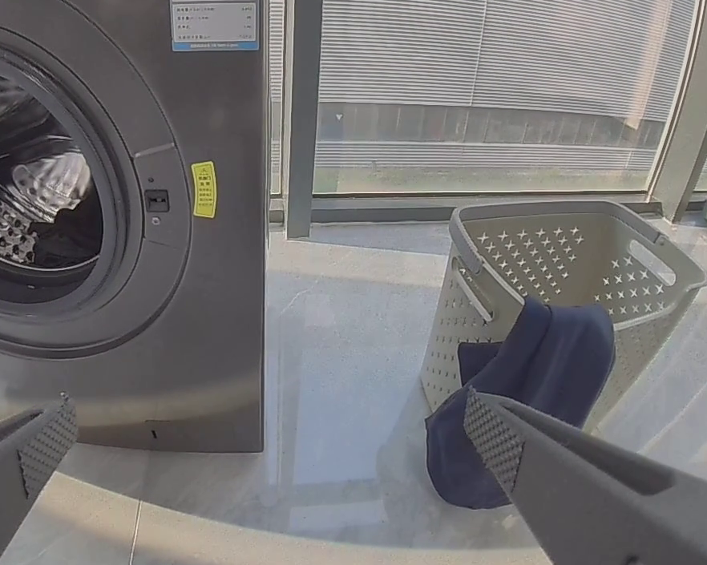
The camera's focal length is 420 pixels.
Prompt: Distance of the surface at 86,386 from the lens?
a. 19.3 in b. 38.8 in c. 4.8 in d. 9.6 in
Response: a

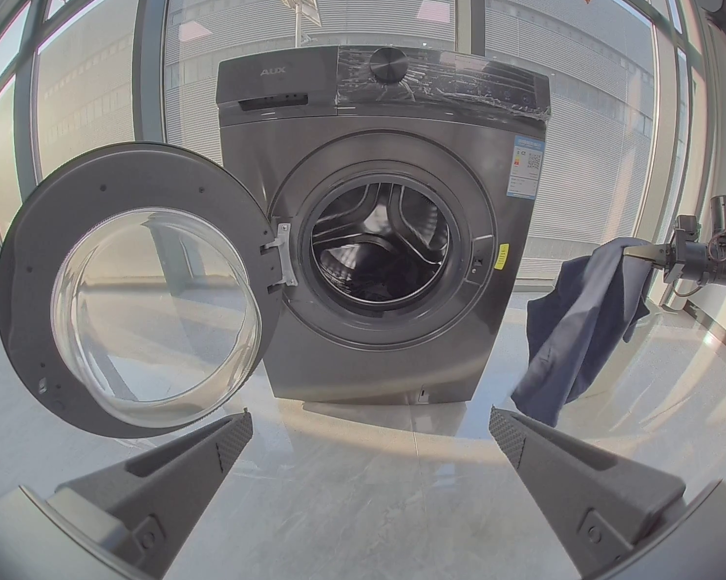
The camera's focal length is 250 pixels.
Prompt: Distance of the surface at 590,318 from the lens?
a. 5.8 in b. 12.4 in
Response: b

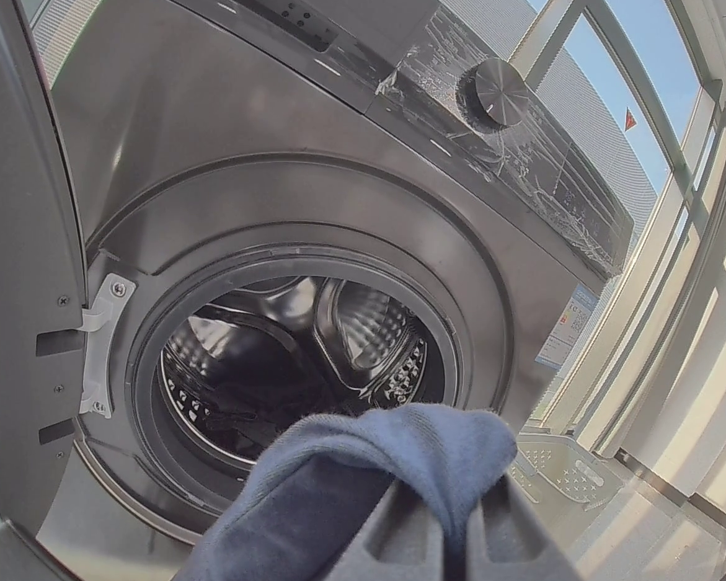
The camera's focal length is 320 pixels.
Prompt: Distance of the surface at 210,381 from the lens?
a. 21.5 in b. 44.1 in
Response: a

